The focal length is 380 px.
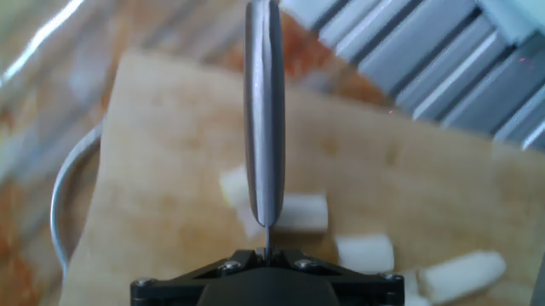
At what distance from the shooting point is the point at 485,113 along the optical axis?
303 mm

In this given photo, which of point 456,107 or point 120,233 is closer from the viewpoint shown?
point 120,233

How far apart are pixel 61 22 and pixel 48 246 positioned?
16.9 centimetres

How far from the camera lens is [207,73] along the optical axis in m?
0.276

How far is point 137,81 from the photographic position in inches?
10.78

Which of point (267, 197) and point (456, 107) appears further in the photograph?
point (456, 107)

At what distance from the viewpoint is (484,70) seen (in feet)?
0.994

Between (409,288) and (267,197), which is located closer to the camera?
(267,197)

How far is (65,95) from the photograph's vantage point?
0.290 metres

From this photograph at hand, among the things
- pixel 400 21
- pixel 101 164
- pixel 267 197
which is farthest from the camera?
pixel 400 21

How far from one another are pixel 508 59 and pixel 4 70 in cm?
38.7

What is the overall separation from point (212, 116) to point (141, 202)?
0.260 ft

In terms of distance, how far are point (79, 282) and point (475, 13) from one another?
359mm

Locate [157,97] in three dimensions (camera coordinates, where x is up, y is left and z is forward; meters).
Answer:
(0.037, 0.084, 0.274)

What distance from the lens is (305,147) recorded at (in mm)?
277

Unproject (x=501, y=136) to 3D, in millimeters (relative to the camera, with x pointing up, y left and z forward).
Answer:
(10, -177, 303)

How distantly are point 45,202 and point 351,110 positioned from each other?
0.237m

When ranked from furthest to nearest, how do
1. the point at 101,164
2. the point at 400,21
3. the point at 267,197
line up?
the point at 400,21, the point at 101,164, the point at 267,197

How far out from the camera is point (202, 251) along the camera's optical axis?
276 millimetres

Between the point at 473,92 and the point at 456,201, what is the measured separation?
89 millimetres

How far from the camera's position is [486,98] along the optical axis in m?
0.303

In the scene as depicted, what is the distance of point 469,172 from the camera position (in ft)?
0.924

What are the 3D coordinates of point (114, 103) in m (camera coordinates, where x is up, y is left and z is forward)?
(0.033, 0.114, 0.273)
